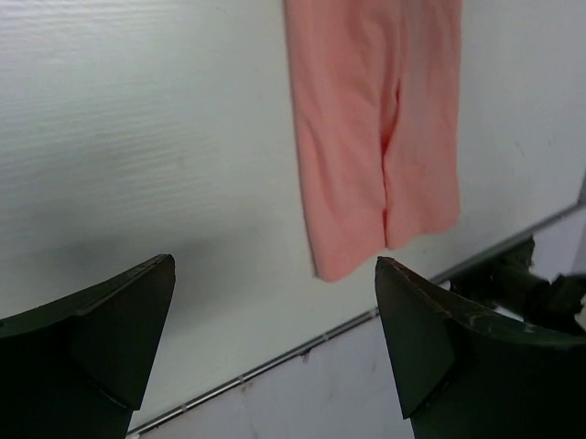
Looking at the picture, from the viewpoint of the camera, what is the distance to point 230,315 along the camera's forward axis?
0.294 metres

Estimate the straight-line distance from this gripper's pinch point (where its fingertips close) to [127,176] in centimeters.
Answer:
12.2

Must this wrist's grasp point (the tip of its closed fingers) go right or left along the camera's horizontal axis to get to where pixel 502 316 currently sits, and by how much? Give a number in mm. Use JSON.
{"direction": "right", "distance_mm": 57}

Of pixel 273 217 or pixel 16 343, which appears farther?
pixel 273 217

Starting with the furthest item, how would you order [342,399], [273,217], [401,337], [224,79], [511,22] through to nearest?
[342,399]
[511,22]
[273,217]
[224,79]
[401,337]

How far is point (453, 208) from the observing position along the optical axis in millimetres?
417

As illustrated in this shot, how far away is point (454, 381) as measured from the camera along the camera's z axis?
7.8cm

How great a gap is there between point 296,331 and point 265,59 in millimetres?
238

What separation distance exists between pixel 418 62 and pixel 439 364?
297 mm

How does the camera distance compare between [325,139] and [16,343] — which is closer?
[16,343]

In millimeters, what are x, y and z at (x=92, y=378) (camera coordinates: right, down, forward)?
(-49, 39, 90)

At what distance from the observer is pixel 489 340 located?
2.56 inches

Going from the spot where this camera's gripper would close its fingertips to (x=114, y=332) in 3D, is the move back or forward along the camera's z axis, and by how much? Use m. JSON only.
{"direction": "back", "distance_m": 0.049}

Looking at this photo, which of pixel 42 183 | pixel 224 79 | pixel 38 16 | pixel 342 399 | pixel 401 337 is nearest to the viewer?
pixel 401 337

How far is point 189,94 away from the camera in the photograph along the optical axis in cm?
22.1

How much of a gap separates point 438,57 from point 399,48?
52 millimetres

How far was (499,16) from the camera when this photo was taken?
0.349 m

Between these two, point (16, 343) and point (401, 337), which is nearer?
point (16, 343)

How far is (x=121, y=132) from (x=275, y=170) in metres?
0.109

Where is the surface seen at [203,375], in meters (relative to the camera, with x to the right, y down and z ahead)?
(-0.069, 0.128, 0.300)

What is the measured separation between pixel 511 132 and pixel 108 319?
0.482 meters

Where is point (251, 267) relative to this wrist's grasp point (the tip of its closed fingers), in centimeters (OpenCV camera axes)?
(-2.3, 1.9, 14.1)

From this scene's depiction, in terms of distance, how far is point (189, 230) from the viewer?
250 millimetres

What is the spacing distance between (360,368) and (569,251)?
51.3cm

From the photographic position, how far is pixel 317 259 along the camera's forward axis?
323 millimetres

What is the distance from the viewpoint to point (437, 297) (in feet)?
0.317

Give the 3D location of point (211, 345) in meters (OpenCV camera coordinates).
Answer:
(-0.062, 0.100, 0.294)
